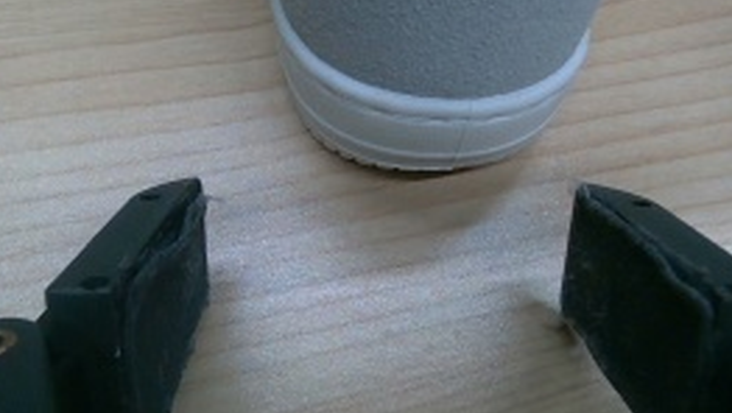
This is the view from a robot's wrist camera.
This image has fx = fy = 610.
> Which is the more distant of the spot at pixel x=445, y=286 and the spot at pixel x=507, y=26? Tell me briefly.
The spot at pixel x=445, y=286, I'd say.
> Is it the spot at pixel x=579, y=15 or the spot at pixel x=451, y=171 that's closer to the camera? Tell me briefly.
The nearer one is the spot at pixel x=579, y=15.
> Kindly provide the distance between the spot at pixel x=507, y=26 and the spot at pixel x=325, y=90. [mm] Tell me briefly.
The distance is about 32 mm.
